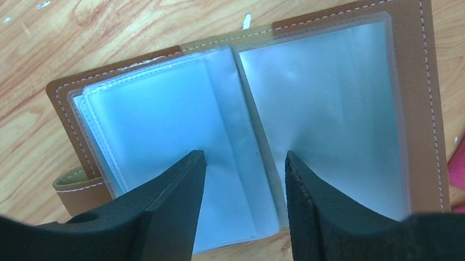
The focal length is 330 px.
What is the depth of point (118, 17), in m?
0.138
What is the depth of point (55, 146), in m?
0.151
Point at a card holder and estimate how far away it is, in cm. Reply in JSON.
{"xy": [314, 84], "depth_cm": 12.7}
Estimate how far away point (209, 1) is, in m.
0.139
